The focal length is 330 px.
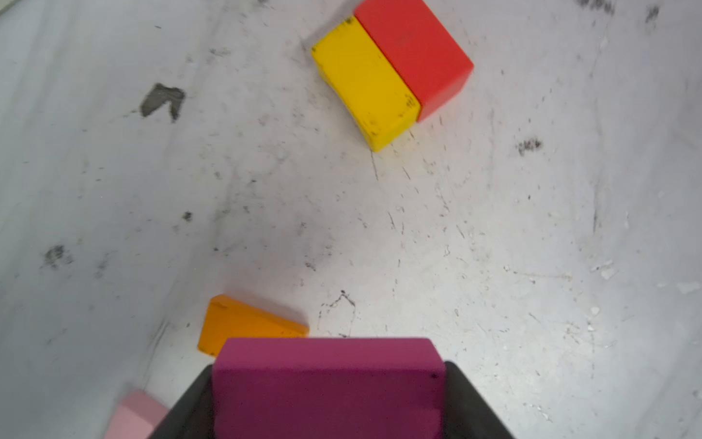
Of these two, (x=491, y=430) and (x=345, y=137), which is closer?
(x=491, y=430)

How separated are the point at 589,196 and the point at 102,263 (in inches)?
11.43

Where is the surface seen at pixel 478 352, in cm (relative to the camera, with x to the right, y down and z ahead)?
(6.7, 6.5, 18.3)

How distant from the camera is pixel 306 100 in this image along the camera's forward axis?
19.3 cm

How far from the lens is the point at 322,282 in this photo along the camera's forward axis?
19.2 centimetres

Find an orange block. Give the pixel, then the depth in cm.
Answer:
(241, 324), 18.1 cm

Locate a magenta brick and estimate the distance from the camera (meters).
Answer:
(328, 406), 0.087 meters

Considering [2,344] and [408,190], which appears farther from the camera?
[2,344]

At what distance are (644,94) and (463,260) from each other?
12.3 cm

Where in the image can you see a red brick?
(415, 43)

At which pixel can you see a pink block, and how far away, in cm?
(127, 435), 18.7 cm

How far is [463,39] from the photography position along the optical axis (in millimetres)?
185

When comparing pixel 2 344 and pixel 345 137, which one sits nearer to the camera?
pixel 345 137

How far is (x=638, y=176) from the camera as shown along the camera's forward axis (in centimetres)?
17.7

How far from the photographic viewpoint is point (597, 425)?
178 millimetres

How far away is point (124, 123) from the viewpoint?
0.205 meters

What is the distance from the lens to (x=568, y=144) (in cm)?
18.0

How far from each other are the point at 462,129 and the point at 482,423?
0.145 m

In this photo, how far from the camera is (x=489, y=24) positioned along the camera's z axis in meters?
0.184

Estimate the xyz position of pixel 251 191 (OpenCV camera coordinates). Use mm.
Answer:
(-61, -16, 196)

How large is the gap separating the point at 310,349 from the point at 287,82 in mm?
155

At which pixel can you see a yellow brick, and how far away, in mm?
[365, 82], 161 mm
